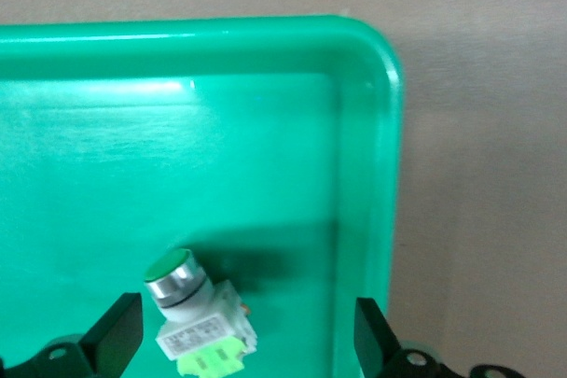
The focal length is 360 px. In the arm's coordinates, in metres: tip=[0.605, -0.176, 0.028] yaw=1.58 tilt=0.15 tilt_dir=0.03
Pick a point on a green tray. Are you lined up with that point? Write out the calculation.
Green tray: pixel (232, 139)
Spot straight below the gripper: (252, 280)
Error right in the image ~ -0.006 m
Error up in the image ~ 0.078 m
Image right, in the arm's axes = (cos(yaw), sin(yaw)) = (cos(1.58), sin(1.58)) = (-0.009, 1.000)
Image up, in the arm's axes = (-sin(yaw), cos(yaw)) = (-1.000, -0.009)
Move = error right * image right + error up * image up = -0.006 * (-0.009, 1.000) + 0.078 * (-1.000, -0.009) = (-0.078, -0.007) m
Target = tip + move = (0.605, -0.176) + (-0.078, -0.007) = (0.527, -0.183) m
Distance to move = sqrt((-0.078)**2 + (-0.007)**2) = 0.078 m
Lined up (within 0.02 m)? 0.078 >= 0.02, so no
